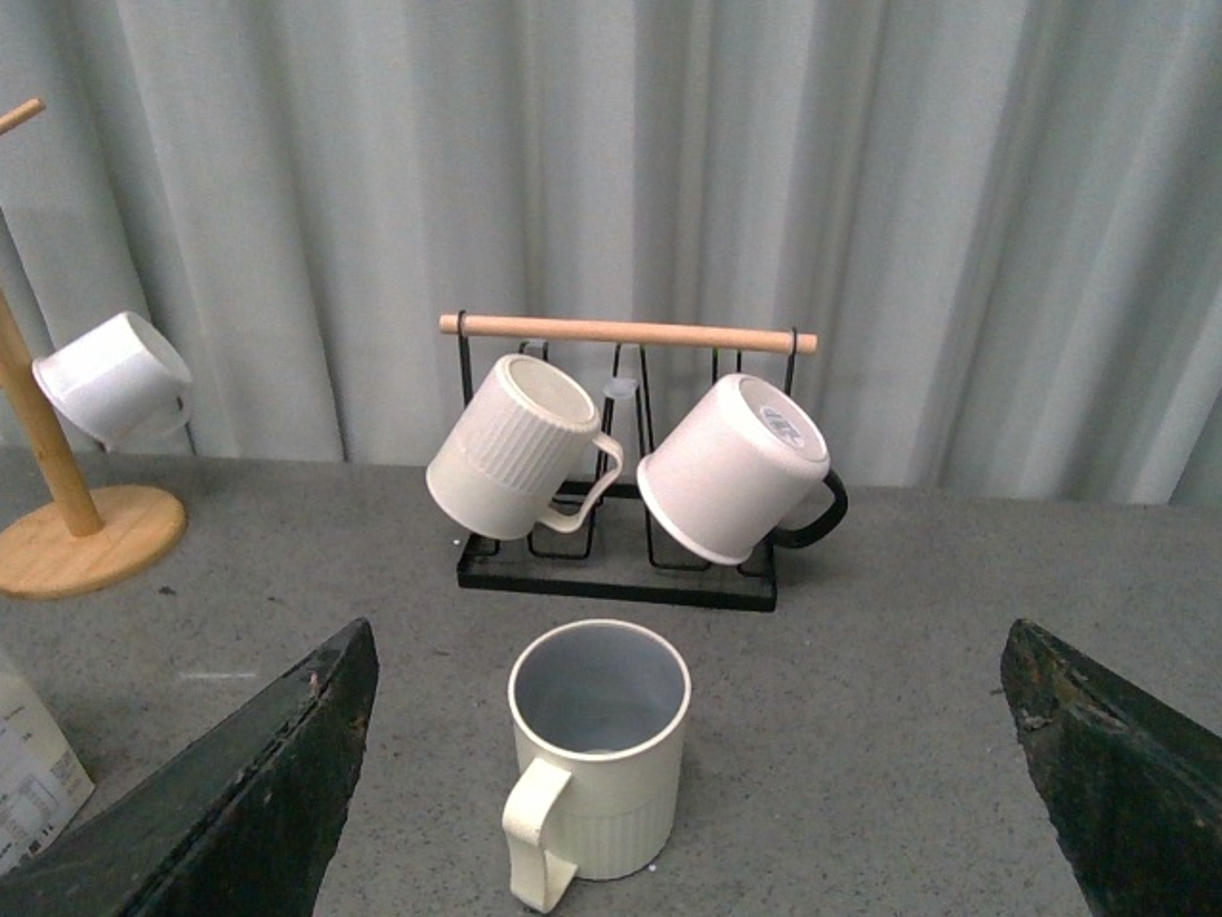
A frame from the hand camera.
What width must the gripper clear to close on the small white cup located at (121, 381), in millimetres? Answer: 86 mm
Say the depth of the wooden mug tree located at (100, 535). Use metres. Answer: 0.576 m
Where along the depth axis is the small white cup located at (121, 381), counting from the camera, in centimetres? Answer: 50.5 cm
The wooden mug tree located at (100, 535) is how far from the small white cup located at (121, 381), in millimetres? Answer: 145 mm
